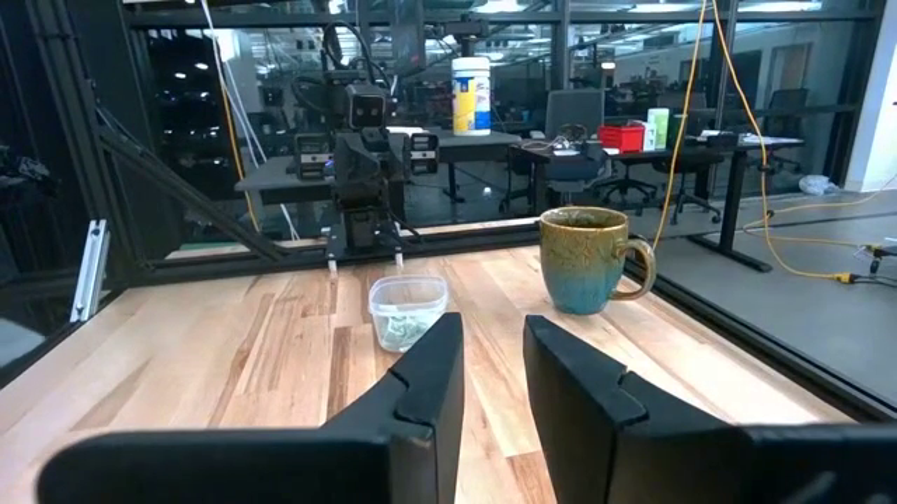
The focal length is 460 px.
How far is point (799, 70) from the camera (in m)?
3.898
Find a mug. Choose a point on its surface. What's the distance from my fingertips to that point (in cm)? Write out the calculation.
Where the fingertips would meet: at (499, 331), depth ≈ 10.9 cm
Mug: at (589, 259), depth ≈ 49.7 cm
Ahead = object depth − fingertip depth = 49.7 − 10.9 = 38.8 cm
Right of the fingertips ≈ 13.6 cm
Down from the fingertips ≈ -1.2 cm
Distance = √(ahead² + right² + down²) = √(38.8² + 13.6² + (-1.2)²) = 41.1 cm
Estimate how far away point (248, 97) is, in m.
3.460
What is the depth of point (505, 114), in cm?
359.0
